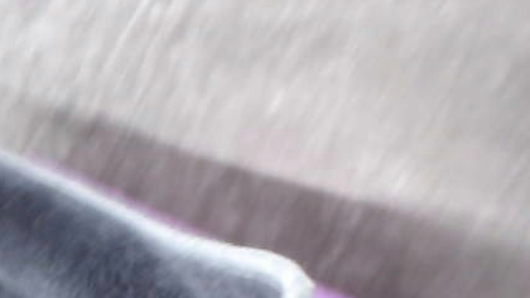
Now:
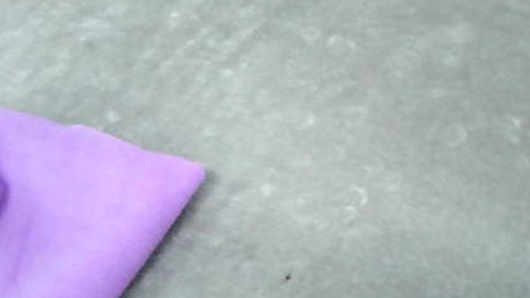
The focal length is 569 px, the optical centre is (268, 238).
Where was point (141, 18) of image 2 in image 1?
[83, 1]
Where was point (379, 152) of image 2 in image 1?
[370, 127]
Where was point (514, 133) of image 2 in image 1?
out of view
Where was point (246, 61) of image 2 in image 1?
[194, 26]
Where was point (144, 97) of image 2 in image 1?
[92, 111]
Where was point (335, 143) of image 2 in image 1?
[309, 126]
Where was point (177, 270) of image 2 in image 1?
out of view
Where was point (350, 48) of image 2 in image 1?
out of view
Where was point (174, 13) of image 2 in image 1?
out of view
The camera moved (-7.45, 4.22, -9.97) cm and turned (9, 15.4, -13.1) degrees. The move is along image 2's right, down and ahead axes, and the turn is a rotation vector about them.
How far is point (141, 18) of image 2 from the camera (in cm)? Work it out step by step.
Same point in image 1: (83, 1)
Lens distortion: small
With the camera's turn undone = (83, 1) rotated by (-9, -15.4, 13.1) degrees = (-32, 24)
Shift in x = -32 - 141 = -173 px
Pixels from centre = -32 - 268 = -300 px
Depth = (focal length * move right - pixels from centre * move ahead) / shift = (569 * (-7.45) - (-300) * (-9.97)) / (-173) = (-4239.05 - 2991) / (-173) = -7230.05 / (-173) = 41.8 cm
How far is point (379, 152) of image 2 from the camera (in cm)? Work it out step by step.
Same point in image 1: (370, 127)
Lens distortion: small
With the camera's turn undone = (370, 127) rotated by (-9, -15.4, 13.1) degrees = (228, 226)
Shift in x = 228 - 379 = -151 px
Pixels from centre = 228 - 268 = -40 px
Depth = (focal length * move right - pixels from centre * move ahead) / shift = (569 * (-7.45) - (-40) * (-9.97)) / (-151) = (-4239.05 - 398.8) / (-151) = -4637.85 / (-151) = 30.7 cm
